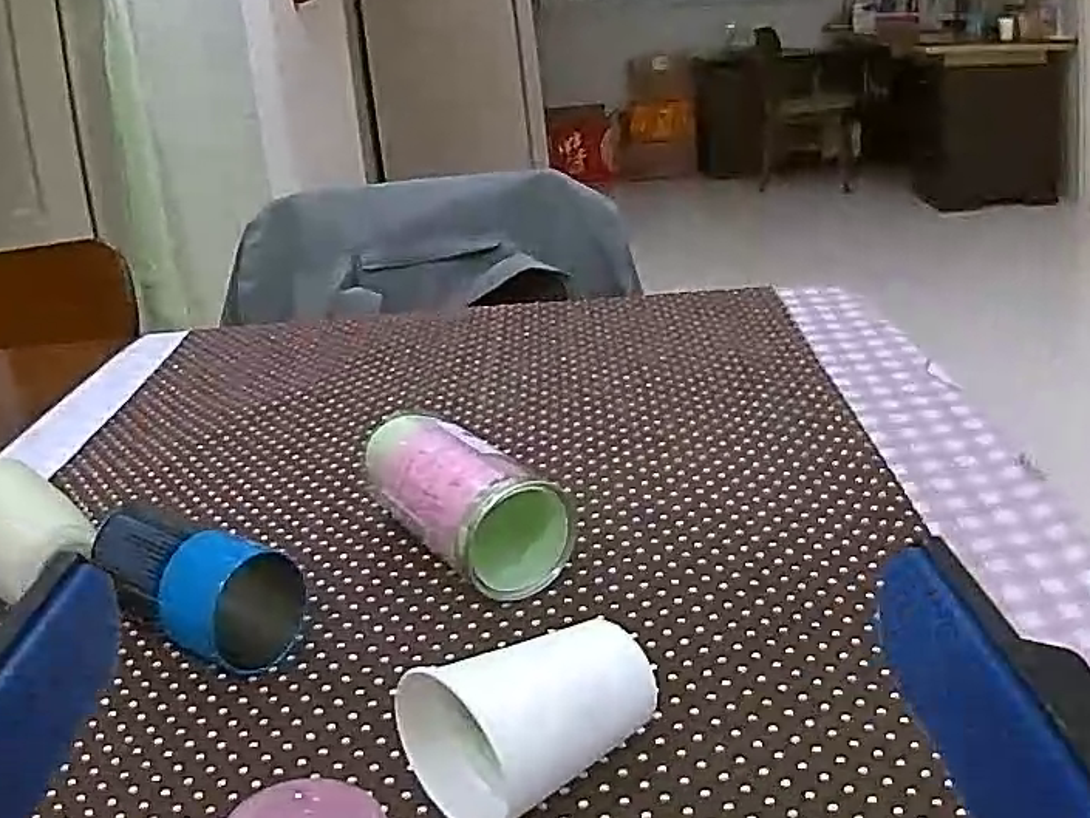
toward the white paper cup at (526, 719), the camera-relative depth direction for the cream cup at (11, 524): closer
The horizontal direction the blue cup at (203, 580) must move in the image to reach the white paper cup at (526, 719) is right.
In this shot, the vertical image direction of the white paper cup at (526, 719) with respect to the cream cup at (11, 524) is down.
